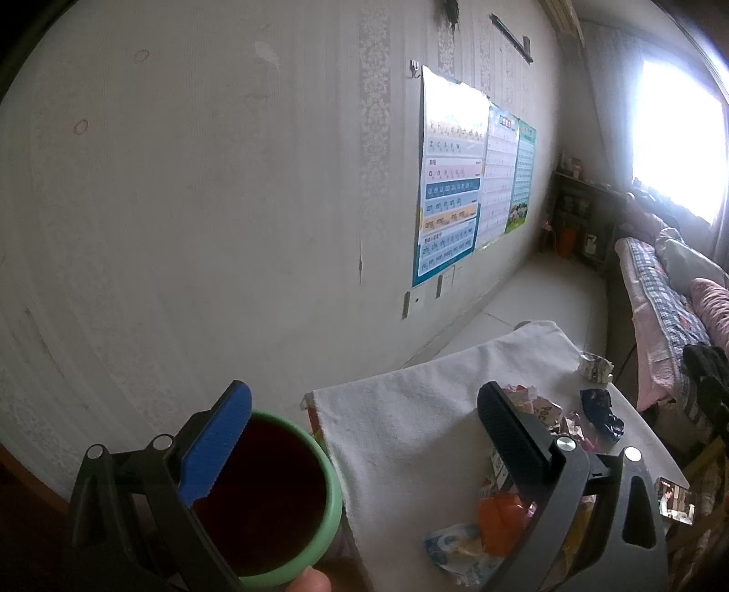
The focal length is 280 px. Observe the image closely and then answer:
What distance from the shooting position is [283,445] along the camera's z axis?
32.4 centimetres

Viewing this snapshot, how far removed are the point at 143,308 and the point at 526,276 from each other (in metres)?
1.977

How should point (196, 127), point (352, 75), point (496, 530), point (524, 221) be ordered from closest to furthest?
point (496, 530), point (196, 127), point (352, 75), point (524, 221)

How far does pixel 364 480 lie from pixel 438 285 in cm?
70.4

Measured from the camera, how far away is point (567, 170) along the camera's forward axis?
1.806m

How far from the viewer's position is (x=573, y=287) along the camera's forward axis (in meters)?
1.590

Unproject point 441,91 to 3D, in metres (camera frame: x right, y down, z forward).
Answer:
(0.187, -0.534, 0.525)

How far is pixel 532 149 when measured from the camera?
3.822 feet

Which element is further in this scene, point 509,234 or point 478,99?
point 509,234

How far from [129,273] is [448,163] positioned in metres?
0.753

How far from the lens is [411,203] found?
62.7 centimetres

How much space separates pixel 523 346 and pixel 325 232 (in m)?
0.435

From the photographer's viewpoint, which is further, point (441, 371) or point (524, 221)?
point (524, 221)

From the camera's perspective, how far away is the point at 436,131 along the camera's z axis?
57.9cm

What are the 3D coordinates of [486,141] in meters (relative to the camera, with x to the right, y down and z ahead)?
(0.413, -0.567, 0.772)

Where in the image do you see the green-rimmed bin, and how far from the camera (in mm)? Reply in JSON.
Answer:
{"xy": [291, 500], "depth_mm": 334}

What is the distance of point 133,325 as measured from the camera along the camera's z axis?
0.964 feet

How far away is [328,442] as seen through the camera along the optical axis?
34.0cm
